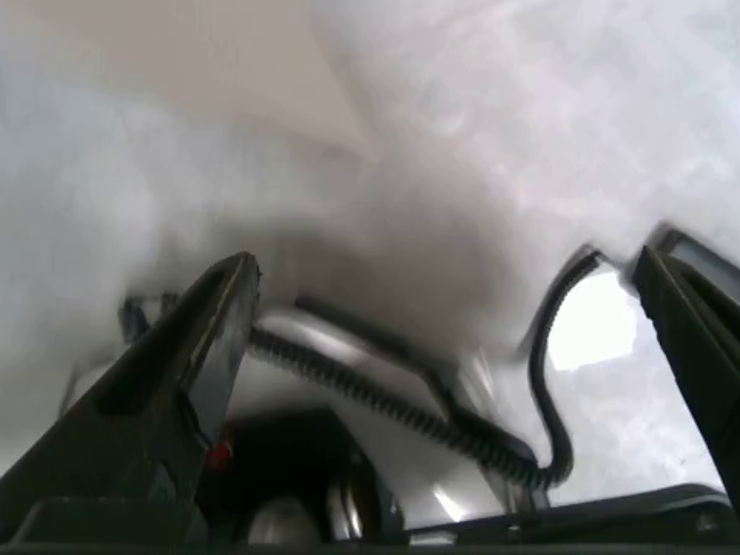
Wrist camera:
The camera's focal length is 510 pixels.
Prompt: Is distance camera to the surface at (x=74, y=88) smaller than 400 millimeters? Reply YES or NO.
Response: NO

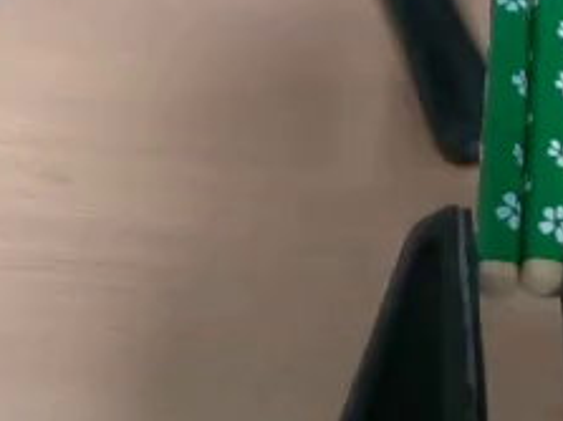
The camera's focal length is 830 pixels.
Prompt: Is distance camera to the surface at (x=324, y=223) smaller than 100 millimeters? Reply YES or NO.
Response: NO

